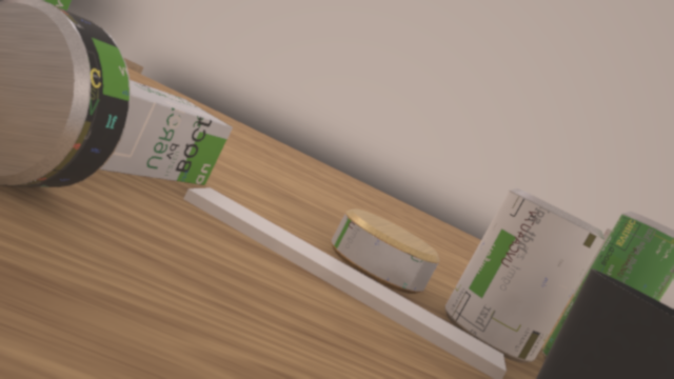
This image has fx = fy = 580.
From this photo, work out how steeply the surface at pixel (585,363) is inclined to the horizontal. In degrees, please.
87
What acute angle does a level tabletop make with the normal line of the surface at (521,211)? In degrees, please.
0
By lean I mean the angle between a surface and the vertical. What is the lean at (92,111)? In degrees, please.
15
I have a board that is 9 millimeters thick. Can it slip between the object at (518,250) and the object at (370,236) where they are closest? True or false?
True
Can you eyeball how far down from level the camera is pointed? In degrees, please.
7
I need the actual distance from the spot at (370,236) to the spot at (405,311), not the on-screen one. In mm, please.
80
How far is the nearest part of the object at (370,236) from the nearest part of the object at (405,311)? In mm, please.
30
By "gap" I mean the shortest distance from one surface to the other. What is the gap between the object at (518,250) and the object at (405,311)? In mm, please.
19
